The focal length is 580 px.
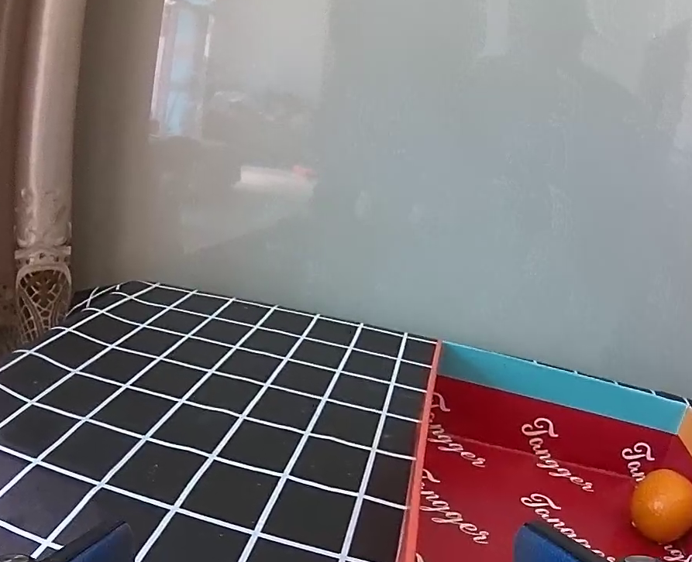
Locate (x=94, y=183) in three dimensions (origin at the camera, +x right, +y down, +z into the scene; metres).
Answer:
(-0.261, -0.111, 0.567)

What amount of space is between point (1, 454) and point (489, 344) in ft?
1.393

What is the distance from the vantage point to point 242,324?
45.6cm

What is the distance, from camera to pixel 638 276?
494 millimetres

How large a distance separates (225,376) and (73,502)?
0.155m

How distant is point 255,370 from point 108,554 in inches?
10.82

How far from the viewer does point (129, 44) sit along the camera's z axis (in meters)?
0.528

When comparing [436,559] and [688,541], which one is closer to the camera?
[436,559]

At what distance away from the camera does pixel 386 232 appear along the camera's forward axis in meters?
0.530

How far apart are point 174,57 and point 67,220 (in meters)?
0.191

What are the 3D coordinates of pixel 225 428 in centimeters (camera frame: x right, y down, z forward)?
(-6.6, 7.9, 30.4)

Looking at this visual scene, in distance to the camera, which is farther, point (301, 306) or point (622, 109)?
point (301, 306)

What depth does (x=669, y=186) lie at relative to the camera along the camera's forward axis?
47.2cm

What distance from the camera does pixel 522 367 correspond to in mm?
319

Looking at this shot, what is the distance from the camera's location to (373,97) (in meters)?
0.506

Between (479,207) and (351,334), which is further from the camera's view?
(479,207)

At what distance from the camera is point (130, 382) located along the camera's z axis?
1.091 feet

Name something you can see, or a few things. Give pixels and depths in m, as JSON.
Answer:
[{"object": "orange", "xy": [666, 505], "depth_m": 0.247}, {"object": "white grid", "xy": [170, 438], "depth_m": 0.283}, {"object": "red box", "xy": [489, 515], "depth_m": 0.260}]
